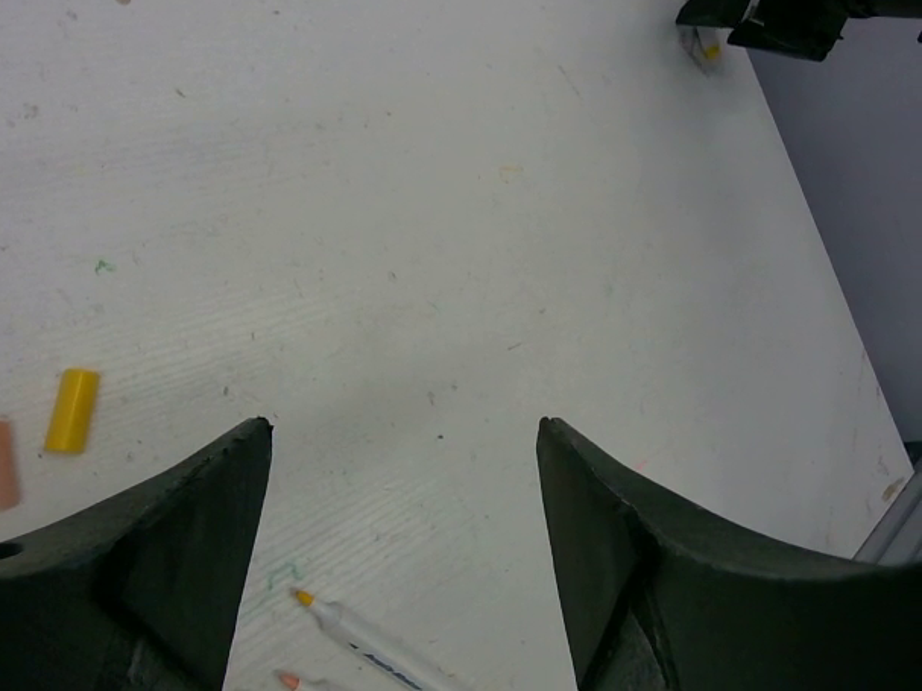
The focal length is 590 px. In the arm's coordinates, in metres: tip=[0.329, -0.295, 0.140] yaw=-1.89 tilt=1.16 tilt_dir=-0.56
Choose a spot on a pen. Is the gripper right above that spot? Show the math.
Pen: pixel (339, 623)
Going straight down, the gripper lands at: (278, 453)
Gap right in the picture: about 0.032 m
Gap up in the picture: about -0.072 m
Picture right, in the arm's axes = (cos(yaw), sin(yaw)) = (cos(-1.89), sin(-1.89)) = (-0.314, -0.949)
Picture up, in the arm's axes = (-sin(yaw), cos(yaw)) = (0.949, -0.314)
Move = gap right * picture right + gap up * picture up = 0.032 * (-0.314, -0.949) + (-0.072) * (0.949, -0.314) = (-0.078, -0.008) m
Target = tip + move = (0.329, -0.295) + (-0.078, -0.008) = (0.251, -0.303) m
Length of the move = sqrt((-0.078)^2 + (-0.008)^2) = 0.078 m
Lined up (within 0.02 m)? 0.078 >= 0.02, so no
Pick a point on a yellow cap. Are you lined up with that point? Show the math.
Yellow cap: pixel (79, 383)
Going straight down, the gripper lands at: (278, 453)
Gap right in the picture: about -0.078 m
Gap up in the picture: about 0.023 m
Picture right, in the arm's axes = (cos(yaw), sin(yaw)) = (cos(-1.89), sin(-1.89)) = (-0.314, -0.949)
Picture up, in the arm's axes = (-sin(yaw), cos(yaw)) = (0.949, -0.314)
Move = gap right * picture right + gap up * picture up = -0.078 * (-0.314, -0.949) + 0.023 * (0.949, -0.314) = (0.046, 0.067) m
Target = tip + move = (0.329, -0.295) + (0.046, 0.067) = (0.375, -0.228) m
Length of the move = sqrt(0.046^2 + 0.067^2) = 0.081 m
Lined up (within 0.02 m)? 0.081 >= 0.02, so no
